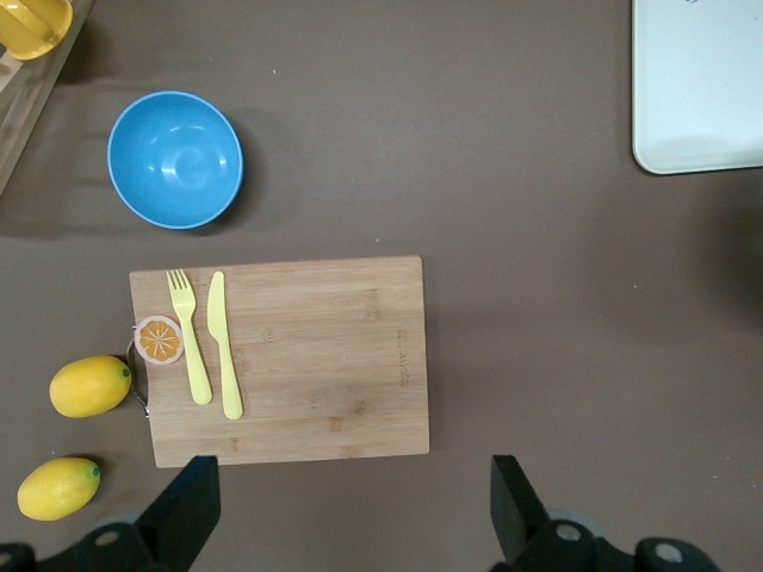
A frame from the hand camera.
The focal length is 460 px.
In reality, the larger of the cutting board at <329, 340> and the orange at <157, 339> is the cutting board.
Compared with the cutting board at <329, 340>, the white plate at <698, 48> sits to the right in the photo.
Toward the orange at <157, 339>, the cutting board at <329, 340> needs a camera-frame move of 19.5cm to the left, 0.2cm up and 0.7cm back.
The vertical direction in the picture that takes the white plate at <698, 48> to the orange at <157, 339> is down.
